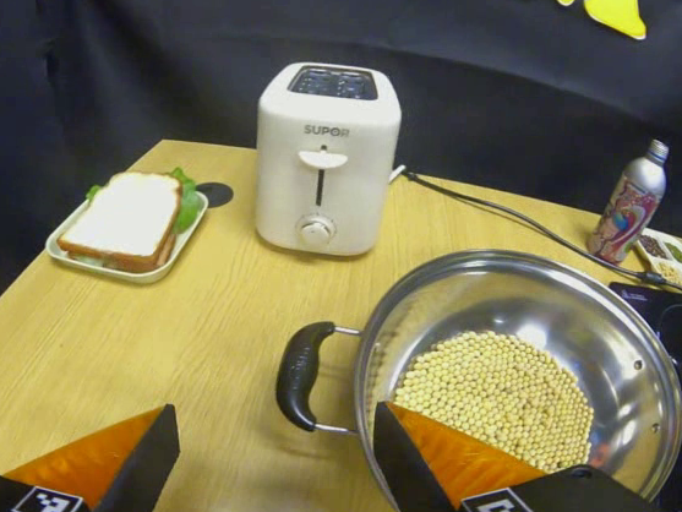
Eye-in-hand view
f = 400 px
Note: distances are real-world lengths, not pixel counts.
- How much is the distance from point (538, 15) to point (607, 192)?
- 0.420 m.
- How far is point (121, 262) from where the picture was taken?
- 0.292 m.
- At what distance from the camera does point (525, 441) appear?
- 0.237 m.
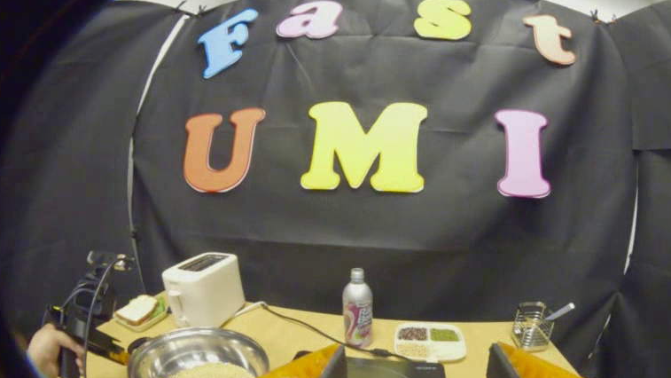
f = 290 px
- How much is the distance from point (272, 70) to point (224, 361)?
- 0.956 m.
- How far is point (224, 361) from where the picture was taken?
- 0.438 m.
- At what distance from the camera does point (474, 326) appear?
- 0.570 m.
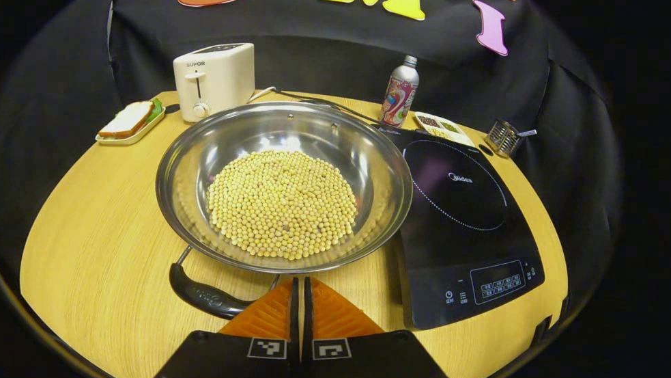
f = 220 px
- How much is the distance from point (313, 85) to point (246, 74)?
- 0.274 m.
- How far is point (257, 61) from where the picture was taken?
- 0.519 m.
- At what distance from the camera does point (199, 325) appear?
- 0.126 m.
